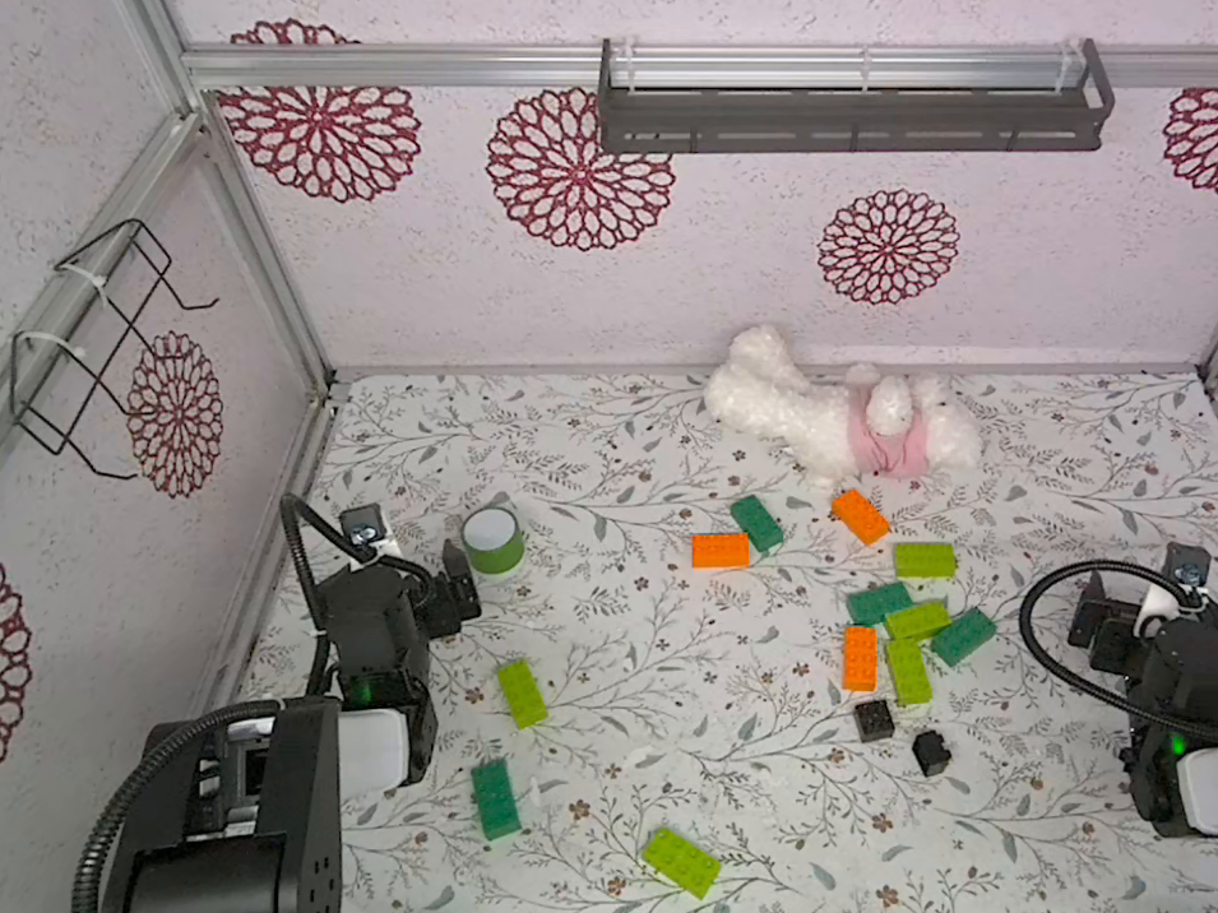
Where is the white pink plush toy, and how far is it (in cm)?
(860, 423), 104.7 cm
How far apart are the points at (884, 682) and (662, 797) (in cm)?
24.9
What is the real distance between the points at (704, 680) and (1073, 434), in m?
0.563
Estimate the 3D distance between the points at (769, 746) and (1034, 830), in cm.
25.4
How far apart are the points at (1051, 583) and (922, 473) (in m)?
0.326
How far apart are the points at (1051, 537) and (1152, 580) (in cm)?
28.2
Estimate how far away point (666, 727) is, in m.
0.933
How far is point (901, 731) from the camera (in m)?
0.927
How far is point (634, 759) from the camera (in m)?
0.909
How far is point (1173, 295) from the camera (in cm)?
119.9
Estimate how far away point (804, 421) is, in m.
1.055
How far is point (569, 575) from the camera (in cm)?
104.1
